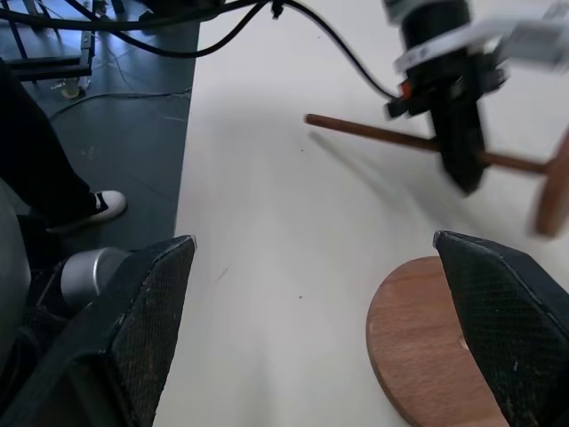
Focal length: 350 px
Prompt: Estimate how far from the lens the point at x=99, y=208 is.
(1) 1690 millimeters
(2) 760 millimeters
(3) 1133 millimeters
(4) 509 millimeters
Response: (3)

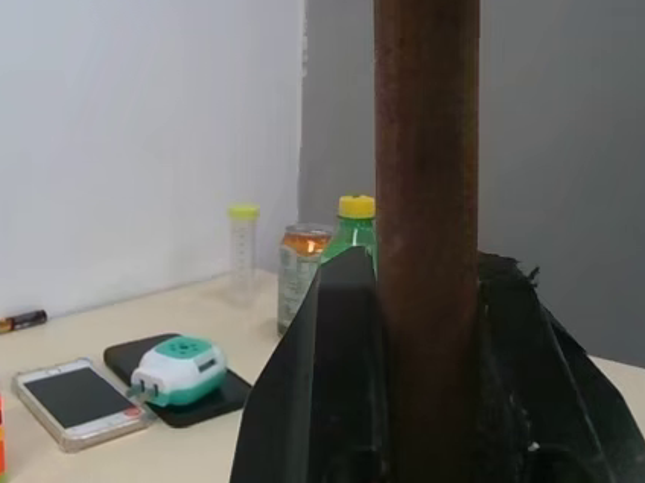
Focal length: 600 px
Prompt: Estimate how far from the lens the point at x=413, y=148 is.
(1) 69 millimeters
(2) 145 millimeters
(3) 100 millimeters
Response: (1)

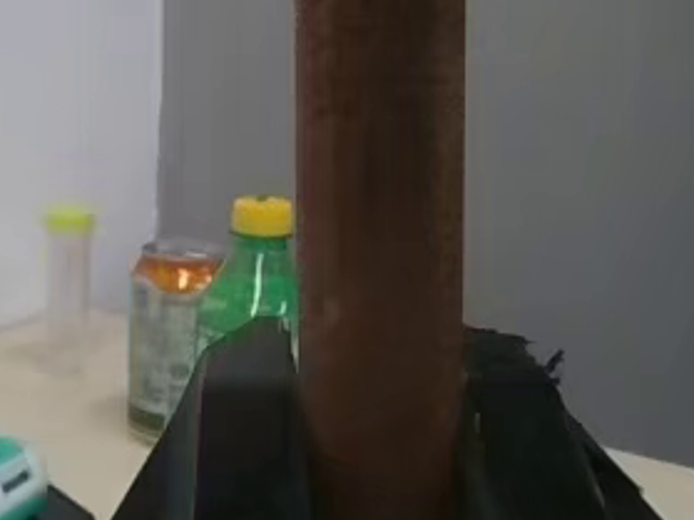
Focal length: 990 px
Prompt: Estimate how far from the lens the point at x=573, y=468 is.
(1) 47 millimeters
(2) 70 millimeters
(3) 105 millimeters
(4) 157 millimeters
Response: (2)

